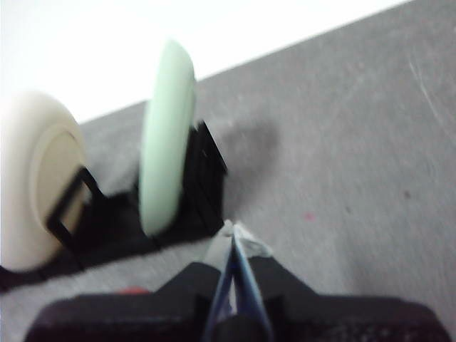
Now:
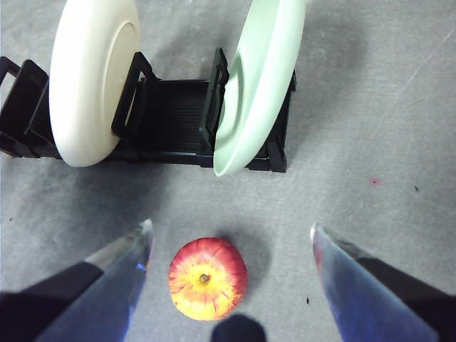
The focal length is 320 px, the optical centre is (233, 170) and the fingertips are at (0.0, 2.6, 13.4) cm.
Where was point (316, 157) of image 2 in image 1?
[252, 213]
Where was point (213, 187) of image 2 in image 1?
[153, 272]
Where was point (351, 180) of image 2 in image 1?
[287, 221]
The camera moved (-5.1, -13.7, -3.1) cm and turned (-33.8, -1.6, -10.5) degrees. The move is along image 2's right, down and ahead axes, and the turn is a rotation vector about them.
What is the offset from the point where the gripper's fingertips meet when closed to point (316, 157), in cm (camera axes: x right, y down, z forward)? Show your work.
In image 1: (252, 213)
Lens distortion: small
Corrected for the turn = (252, 213) rotated by (33.8, 1.6, 10.5) degrees = (274, 18)
Parallax in y = 18 - 157 = -139 px
Pixels from centre = 18 - 170 = -152 px
Depth = (focal length × move down - pixels from centre × move ahead) / parallax = (320 × (-13.7) - (-152) × (-3.1)) / (-139) = (-4384 - 471.2) / (-139) = -4855.2 / (-139) = 34.9 cm
Right of the camera = (x - centre x) × depth / focal length = (316 - 233) × 34.9 / 320 = 9.1 cm
Down from the camera = (y - centre y) × depth / focal length = (157 - 170) × 34.9 / 320 = -1.4 cm
From the fingertips = (right, down, depth) - fingertips = (9.1, -1.4, 34.9) - (0.0, 2.6, 13.4) = (9.1, -4.0, 21.5) cm
Would closing now pinch that exact spot? no
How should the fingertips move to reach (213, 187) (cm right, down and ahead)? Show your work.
In image 1: (153, 272)
Lens distortion: small
Corrected for the turn = (153, 272) rotated by (33.8, 1.6, 10.5) degrees = (163, 63)
Parallax in y = 63 - 187 = -124 px
Pixels from centre = 63 - 170 = -107 px
Depth = (focal length × move down - pixels from centre × move ahead) / parallax = (320 × (-13.7) - (-107) × (-3.1)) / (-124) = (-4384 - 331.7) / (-124) = -4715.7 / (-124) = 38.0 cm
Right of the camera = (x - centre x) × depth / focal length = (213 - 233) × 38.0 / 320 = -2.4 cm
Down from the camera = (y - centre y) × depth / focal length = (187 - 170) × 38.0 / 320 = 2.0 cm
From the fingertips = (right, down, depth) - fingertips = (-2.4, 2.0, 38.0) - (0.0, 2.6, 13.4) = (-2.4, -0.6, 24.6) cm
Would closing now pinch that exact spot? no
